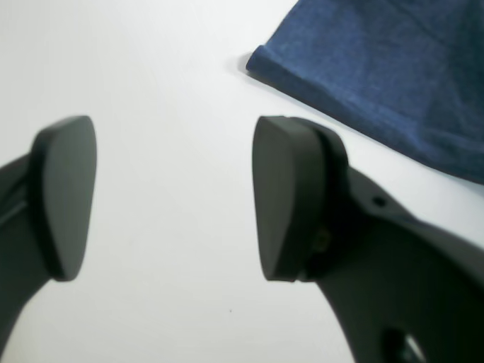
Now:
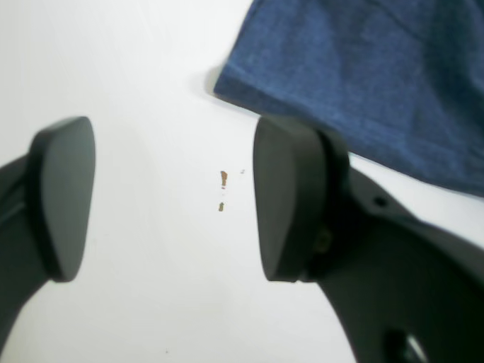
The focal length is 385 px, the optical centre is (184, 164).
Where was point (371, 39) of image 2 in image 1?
[400, 41]
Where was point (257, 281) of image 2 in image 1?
hidden
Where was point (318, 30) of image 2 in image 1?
[353, 31]
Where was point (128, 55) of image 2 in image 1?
[186, 46]
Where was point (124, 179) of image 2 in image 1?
[179, 144]
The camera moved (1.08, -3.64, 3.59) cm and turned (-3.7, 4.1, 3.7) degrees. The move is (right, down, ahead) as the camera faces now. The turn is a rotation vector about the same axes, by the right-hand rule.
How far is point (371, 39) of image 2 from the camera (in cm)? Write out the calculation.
In image 1: (400, 41)
Lens distortion: small
Without the rotation = (400, 41) rotated by (3.7, -4.1, -3.7) degrees = (361, 5)
Shift in y = 5 - 39 = -34 px
Pixels from centre = 5 - 164 = -159 px
Depth = (focal length · move down - pixels from centre · move ahead) / shift = (385 · (-3.64) - (-159) · 3.59) / (-34) = (-1401.4 - (-570.81)) / (-34) = -830.59 / (-34) = 24.4 cm
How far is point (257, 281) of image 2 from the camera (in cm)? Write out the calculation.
In image 1: hidden, so can't triangulate
Depth ≈ 19.0 cm
